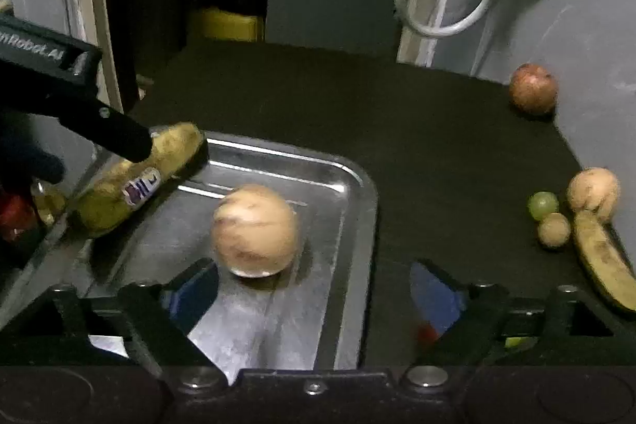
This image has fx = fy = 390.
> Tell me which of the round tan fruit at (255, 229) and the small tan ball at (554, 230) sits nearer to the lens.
It's the round tan fruit.
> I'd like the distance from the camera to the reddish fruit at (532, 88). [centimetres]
Approximately 39.5 cm.
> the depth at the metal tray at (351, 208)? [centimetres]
Depth: 27.3 cm.
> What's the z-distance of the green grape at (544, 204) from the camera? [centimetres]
About 27.8 cm.
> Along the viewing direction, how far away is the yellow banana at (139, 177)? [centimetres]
24.6 cm from the camera.
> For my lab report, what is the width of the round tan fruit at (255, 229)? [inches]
About 1.9 in.
